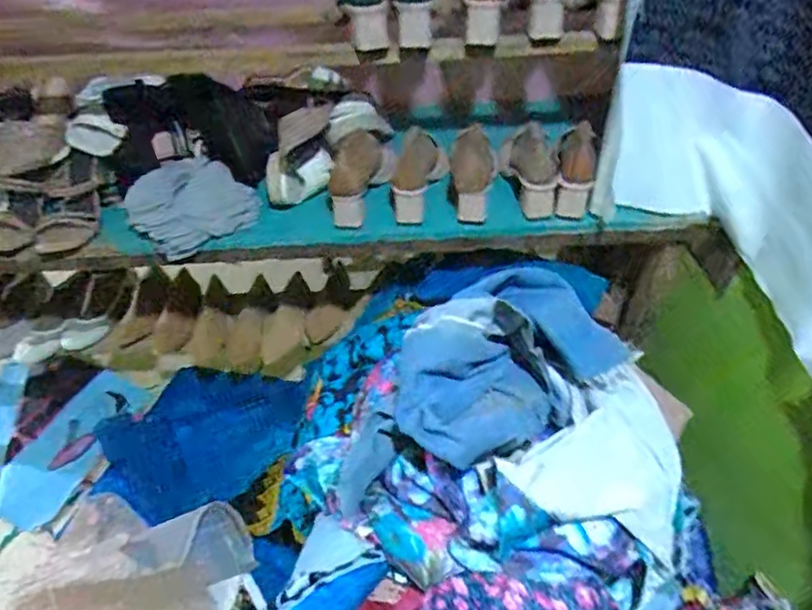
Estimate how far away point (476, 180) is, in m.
0.978
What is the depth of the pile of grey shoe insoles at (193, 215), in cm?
101.0
